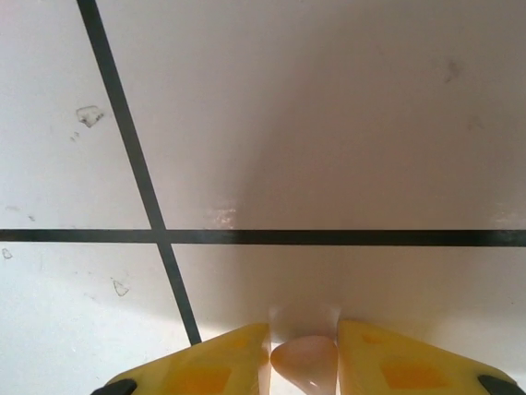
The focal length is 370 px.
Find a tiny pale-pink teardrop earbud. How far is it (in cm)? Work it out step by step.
Pixel: (306, 360)
Endpoints: (291, 340), (335, 390)
Apparent size = √((335 − 291)² + (390 − 340)²) = 67 px
True size ≈ 1.6 cm
Distance from the camera = focal length × true size ÷ apparent size = 370 × 1.6 ÷ 67 = 8.8 cm
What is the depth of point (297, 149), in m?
0.072
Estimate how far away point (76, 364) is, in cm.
12.3
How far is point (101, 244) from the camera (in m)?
0.094
